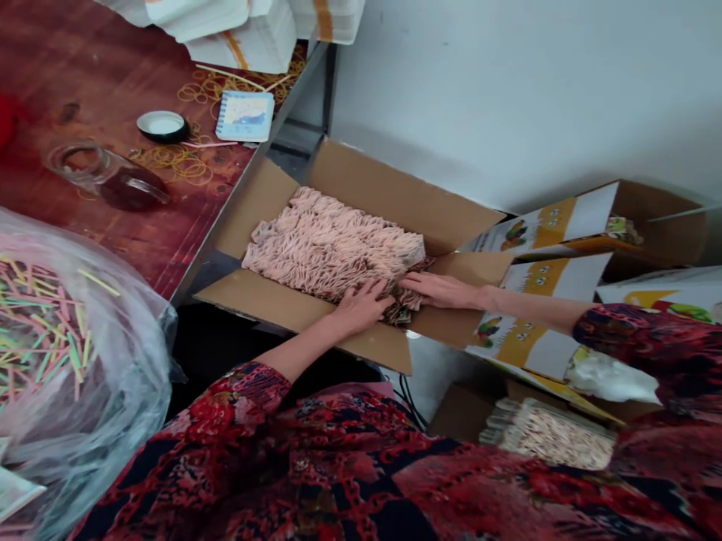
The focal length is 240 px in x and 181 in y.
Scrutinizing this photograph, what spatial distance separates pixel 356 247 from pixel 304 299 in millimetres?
190

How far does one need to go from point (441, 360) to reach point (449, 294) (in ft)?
2.724

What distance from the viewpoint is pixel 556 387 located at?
65.4 centimetres

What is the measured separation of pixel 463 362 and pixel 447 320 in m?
0.890

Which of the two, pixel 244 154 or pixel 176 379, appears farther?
pixel 244 154

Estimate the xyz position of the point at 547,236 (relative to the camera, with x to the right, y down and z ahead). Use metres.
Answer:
(0.587, -0.146, 0.810)

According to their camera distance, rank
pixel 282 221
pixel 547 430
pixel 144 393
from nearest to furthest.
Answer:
pixel 144 393, pixel 282 221, pixel 547 430

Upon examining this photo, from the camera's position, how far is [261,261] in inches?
18.14

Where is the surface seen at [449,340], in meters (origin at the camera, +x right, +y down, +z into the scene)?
(0.146, 0.155, 0.408)

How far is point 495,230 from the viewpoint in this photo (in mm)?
1099

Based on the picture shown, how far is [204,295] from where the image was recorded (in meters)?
0.344

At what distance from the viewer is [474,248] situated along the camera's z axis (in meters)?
1.176

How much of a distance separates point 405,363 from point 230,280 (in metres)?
0.362

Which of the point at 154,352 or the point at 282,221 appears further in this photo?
the point at 282,221

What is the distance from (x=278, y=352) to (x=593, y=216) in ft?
2.947

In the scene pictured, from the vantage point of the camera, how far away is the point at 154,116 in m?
0.310

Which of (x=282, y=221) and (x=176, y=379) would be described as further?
(x=282, y=221)

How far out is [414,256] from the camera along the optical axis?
568 millimetres

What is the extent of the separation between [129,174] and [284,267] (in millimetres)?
281

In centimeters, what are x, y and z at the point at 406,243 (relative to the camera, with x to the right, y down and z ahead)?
(9.7, -8.0, 53.1)

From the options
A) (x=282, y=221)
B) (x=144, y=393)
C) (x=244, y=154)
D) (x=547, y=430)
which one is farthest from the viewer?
(x=547, y=430)

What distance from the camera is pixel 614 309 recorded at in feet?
0.917

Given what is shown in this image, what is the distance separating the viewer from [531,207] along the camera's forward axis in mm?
1014
